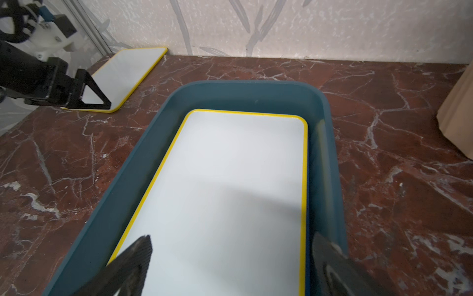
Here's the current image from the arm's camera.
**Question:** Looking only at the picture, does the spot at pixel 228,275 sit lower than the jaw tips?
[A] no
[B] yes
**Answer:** B

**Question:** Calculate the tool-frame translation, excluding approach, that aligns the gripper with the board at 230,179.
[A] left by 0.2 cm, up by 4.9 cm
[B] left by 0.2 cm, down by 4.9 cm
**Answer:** B

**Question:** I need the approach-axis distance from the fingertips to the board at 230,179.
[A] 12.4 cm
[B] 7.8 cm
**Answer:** A

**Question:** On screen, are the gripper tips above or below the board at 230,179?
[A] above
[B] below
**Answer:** B

